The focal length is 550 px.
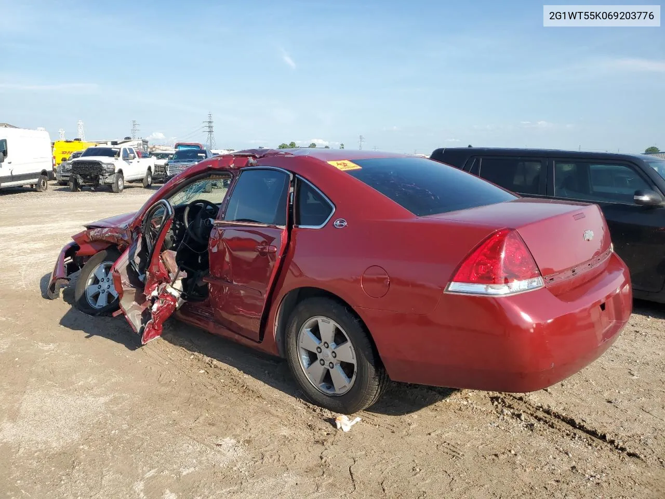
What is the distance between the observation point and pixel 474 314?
268cm

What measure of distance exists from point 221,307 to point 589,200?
4157 mm

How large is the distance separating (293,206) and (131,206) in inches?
599

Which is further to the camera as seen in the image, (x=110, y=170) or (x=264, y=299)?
(x=110, y=170)

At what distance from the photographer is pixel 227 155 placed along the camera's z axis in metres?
4.38

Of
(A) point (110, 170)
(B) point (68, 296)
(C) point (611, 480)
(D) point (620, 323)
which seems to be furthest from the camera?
(A) point (110, 170)

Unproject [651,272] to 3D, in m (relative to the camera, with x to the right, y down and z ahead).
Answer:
(3.13, 0.23, 5.36)

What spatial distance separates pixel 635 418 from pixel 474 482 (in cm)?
131

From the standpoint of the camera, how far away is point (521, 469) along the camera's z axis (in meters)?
2.81

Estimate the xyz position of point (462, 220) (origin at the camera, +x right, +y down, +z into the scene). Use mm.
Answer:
(699, -155, 2932)

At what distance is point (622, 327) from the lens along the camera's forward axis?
329 cm

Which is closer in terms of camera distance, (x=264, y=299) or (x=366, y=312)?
(x=366, y=312)

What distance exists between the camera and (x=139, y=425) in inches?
133

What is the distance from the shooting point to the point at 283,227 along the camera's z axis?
12.0ft

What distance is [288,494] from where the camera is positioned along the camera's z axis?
8.80 feet

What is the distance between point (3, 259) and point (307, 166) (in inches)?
270

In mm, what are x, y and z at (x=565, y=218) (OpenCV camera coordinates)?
(1322, -175, 3098)

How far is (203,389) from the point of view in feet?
12.8

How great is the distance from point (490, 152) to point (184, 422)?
5001mm

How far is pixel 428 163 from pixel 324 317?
5.21 ft

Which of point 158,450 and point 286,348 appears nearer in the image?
point 158,450

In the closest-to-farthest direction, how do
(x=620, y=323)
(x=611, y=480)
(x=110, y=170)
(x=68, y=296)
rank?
(x=611, y=480), (x=620, y=323), (x=68, y=296), (x=110, y=170)

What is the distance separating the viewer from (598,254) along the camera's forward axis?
330 centimetres
